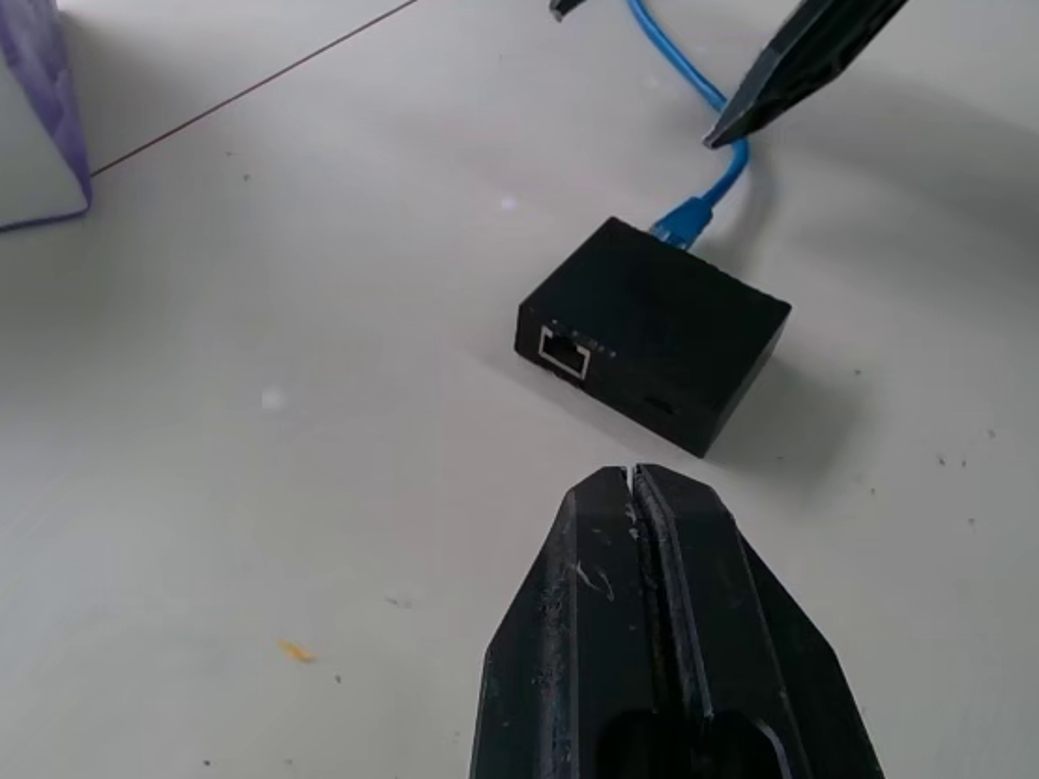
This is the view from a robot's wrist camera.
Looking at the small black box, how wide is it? Just about 57 mm.
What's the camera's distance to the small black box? Depth: 181 mm.
